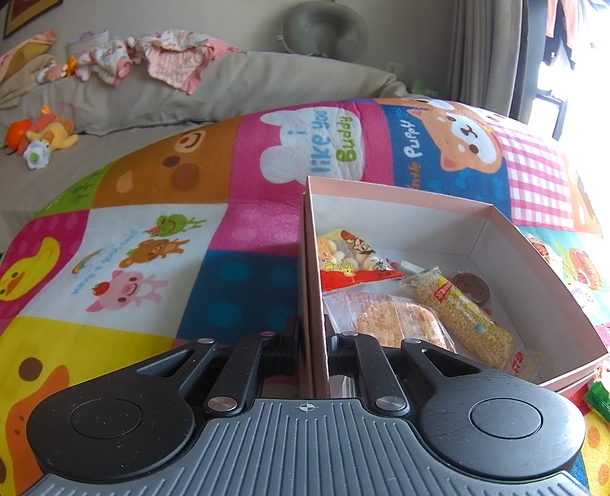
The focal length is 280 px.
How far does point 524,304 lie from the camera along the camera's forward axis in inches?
7.47

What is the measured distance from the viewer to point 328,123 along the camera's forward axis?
1.127ft

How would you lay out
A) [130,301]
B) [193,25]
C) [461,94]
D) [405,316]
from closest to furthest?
[405,316] → [130,301] → [461,94] → [193,25]

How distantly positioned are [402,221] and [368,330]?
131 mm

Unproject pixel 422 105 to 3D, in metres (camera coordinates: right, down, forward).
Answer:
(0.189, -0.238, 0.392)

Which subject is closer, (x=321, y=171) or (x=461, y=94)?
(x=321, y=171)

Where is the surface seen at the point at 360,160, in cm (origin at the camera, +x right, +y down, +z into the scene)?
(6.7, -11.3, 33.2)

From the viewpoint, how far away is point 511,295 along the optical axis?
20.8 cm

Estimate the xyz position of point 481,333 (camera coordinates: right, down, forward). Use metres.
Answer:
(0.125, 0.058, 0.169)

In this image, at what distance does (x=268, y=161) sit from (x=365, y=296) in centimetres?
21.8

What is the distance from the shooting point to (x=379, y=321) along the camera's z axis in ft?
0.519

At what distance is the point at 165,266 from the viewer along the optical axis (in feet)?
0.726

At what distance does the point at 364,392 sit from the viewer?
65mm

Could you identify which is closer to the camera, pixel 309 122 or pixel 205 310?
pixel 205 310

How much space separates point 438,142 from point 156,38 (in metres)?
1.000

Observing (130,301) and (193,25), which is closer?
(130,301)

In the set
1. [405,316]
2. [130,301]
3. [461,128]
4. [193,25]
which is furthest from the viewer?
[193,25]

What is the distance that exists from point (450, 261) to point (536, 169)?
30.2 cm

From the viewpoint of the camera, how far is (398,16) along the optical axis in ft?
2.655

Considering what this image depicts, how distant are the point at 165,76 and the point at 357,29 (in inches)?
28.17

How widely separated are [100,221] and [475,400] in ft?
1.284

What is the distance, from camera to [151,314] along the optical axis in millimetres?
177

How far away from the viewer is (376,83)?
0.829 m
